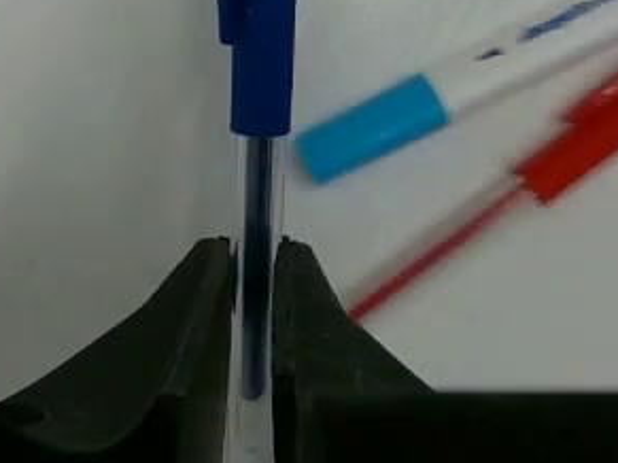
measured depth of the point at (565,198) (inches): 7.3
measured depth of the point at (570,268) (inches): 7.5
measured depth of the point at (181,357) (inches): 3.6
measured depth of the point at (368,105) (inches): 6.7
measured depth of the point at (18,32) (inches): 6.5
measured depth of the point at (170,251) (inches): 7.2
